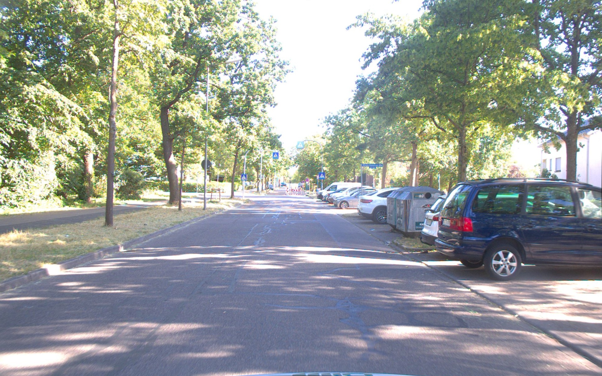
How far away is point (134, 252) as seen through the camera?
41.7ft

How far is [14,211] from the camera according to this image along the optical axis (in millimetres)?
22441

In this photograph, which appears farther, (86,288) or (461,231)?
(461,231)

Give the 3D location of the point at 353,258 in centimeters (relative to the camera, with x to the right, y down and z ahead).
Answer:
(106, 157, 1125)

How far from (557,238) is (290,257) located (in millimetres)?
5341

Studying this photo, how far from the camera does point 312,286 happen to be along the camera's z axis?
7.99 meters

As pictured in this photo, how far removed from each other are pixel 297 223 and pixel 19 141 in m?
12.6

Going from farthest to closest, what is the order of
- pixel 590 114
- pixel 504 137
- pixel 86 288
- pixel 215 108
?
1. pixel 215 108
2. pixel 504 137
3. pixel 590 114
4. pixel 86 288

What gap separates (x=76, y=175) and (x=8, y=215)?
928 centimetres

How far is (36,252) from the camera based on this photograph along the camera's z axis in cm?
1107

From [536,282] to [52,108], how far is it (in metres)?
24.7

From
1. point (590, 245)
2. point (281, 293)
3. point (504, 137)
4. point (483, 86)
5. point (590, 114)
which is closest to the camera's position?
point (281, 293)

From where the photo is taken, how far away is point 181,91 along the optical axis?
107 feet

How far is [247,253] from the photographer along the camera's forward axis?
11696mm

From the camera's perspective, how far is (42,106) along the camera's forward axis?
2342cm

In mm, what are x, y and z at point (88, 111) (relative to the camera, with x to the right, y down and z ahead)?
(-11795, -3832, 27510)

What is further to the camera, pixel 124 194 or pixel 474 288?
pixel 124 194

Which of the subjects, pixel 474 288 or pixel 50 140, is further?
pixel 50 140

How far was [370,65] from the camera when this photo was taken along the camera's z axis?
14.8m

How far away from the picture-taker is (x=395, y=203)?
18689 mm

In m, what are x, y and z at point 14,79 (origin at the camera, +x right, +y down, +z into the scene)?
(-11.55, -3.98, 20.08)

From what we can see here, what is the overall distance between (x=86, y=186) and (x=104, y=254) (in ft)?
69.5

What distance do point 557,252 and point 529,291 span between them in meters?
1.53
